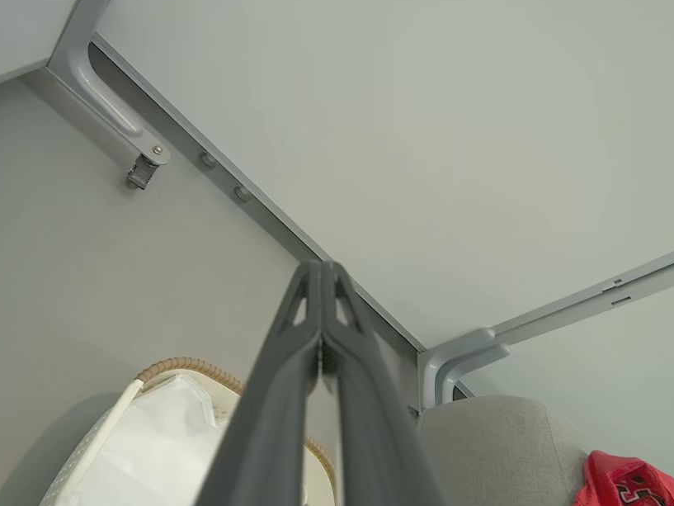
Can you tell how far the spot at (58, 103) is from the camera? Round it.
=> approximately 60 cm
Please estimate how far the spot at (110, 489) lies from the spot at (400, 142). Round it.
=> approximately 61 cm
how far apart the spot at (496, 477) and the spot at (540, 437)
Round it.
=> approximately 9 cm
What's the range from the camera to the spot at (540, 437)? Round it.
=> approximately 61 cm
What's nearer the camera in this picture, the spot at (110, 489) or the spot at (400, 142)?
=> the spot at (110, 489)
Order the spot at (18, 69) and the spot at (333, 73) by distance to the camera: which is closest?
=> the spot at (18, 69)
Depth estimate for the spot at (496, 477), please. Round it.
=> approximately 58 cm
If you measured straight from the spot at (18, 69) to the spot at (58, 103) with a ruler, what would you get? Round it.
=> approximately 13 cm
